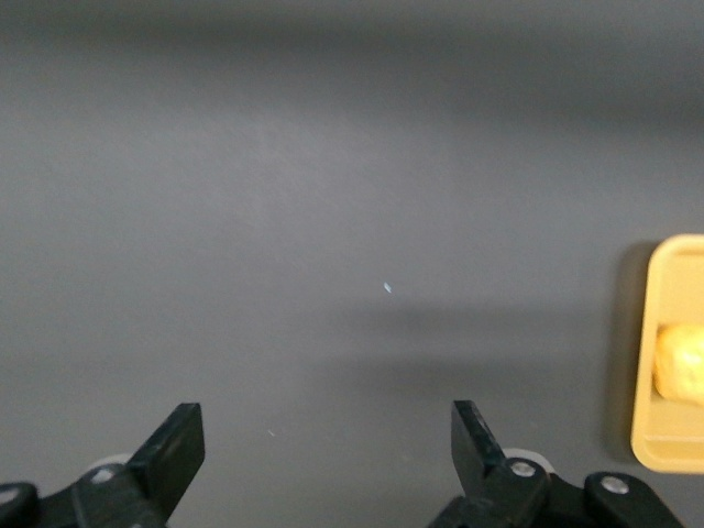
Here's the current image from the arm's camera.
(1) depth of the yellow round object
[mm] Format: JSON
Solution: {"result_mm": 436}
